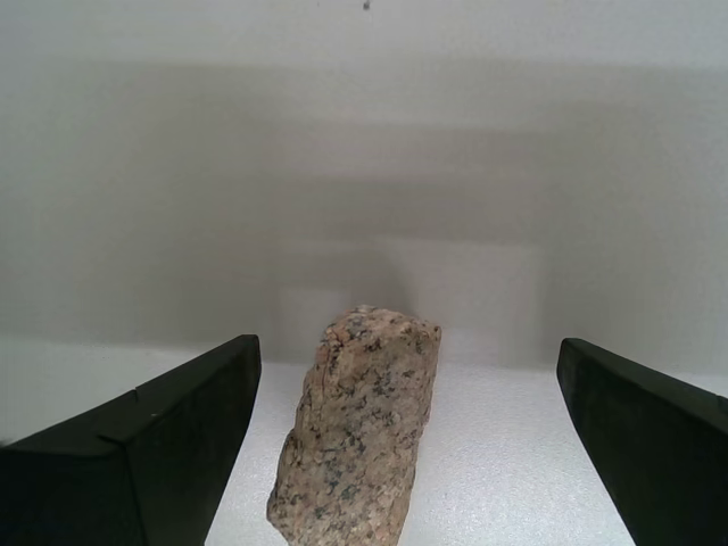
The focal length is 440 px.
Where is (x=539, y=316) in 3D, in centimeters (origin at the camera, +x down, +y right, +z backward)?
(1.1, 4.4, -11.4)

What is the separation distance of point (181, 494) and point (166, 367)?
0.181 feet

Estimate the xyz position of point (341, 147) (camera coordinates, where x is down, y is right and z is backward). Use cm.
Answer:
(-3.3, -0.7, -11.4)

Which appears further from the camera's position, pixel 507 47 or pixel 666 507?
pixel 507 47

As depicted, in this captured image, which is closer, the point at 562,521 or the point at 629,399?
the point at 629,399

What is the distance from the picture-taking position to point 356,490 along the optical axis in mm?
90

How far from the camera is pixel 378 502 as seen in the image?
92mm

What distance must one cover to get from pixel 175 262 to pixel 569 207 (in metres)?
0.10

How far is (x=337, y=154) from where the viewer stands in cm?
11.4

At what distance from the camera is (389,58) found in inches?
4.39

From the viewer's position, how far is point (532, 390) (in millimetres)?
115

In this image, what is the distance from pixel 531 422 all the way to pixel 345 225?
7.1cm

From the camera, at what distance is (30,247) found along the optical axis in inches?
4.70

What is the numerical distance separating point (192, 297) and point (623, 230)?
4.46 inches

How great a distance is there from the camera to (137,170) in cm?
11.7

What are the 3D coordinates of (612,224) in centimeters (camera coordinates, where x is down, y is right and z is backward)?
(-1.3, 6.1, -11.1)

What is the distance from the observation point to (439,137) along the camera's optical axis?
11.2cm

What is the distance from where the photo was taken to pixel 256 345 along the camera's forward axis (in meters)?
0.10

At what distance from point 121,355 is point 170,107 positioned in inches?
2.68
